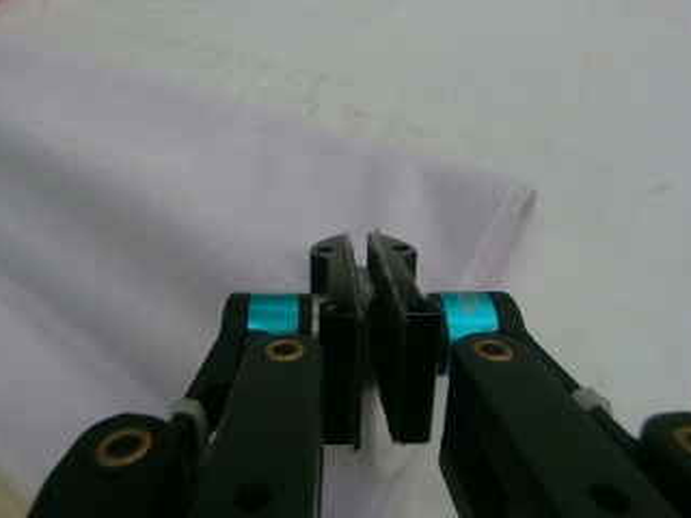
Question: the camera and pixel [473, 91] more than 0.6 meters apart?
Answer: nope

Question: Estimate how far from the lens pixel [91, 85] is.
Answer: roughly 0.283 meters

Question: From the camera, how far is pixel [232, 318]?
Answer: roughly 0.082 meters

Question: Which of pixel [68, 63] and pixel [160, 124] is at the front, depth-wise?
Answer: pixel [160, 124]

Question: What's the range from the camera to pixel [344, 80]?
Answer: roughly 0.266 meters

